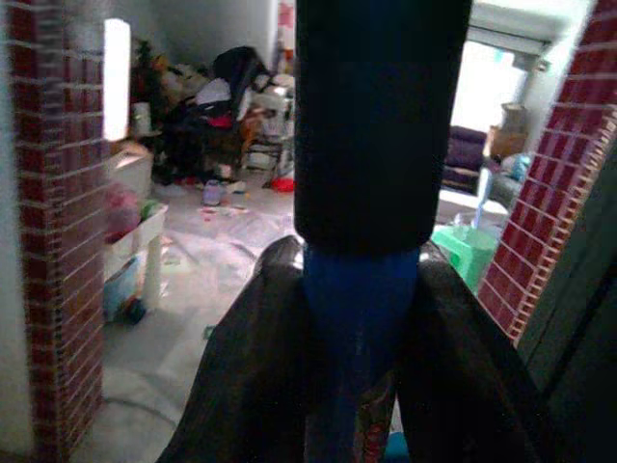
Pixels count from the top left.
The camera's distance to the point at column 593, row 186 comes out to 26 in.
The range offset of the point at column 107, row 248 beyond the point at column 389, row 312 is 36 in.
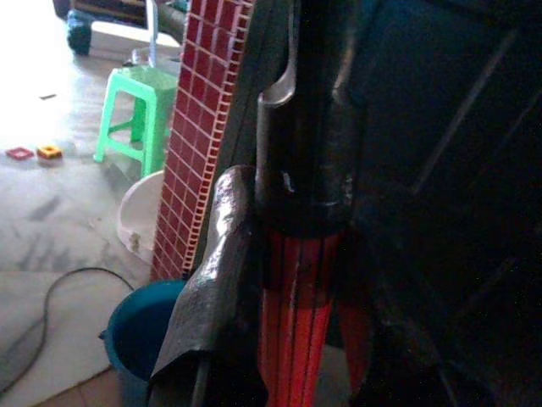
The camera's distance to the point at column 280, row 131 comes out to 3 in.
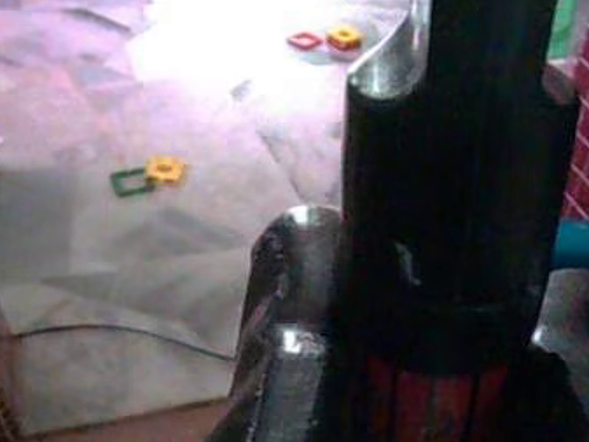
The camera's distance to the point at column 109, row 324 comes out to 44 in.
